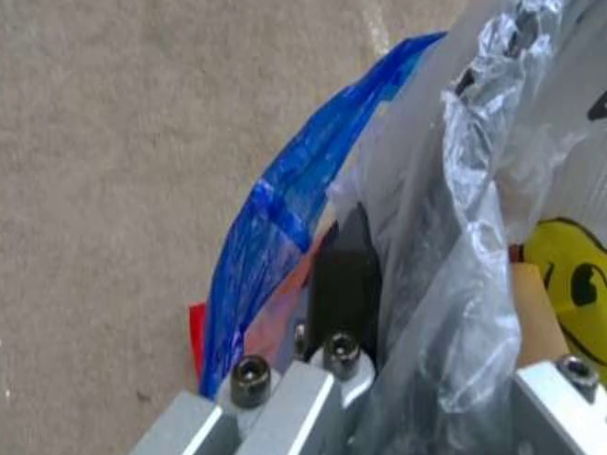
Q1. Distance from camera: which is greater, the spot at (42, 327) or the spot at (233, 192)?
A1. spot at (233, 192)

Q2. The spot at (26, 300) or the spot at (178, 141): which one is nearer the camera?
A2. spot at (26, 300)

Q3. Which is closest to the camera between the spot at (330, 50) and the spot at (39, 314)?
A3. spot at (39, 314)

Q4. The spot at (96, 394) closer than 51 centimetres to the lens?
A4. Yep

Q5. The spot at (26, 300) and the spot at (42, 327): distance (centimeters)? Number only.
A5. 2.2

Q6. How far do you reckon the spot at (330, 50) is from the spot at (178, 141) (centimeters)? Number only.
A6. 24.1

